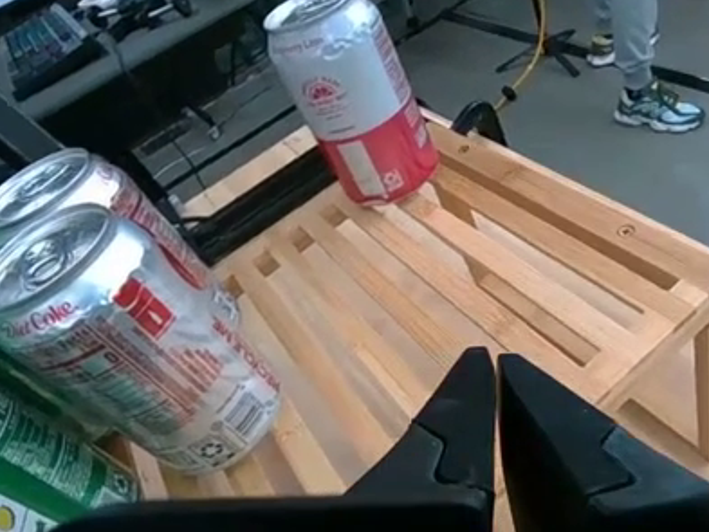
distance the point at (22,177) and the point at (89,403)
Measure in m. 0.120 m.
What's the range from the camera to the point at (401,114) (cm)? 33.7 cm.
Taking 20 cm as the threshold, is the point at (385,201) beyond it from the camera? Yes.
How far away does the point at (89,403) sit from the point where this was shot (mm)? 243 mm.
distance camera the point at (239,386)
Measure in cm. 26.3 cm.
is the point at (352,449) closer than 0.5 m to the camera Yes.
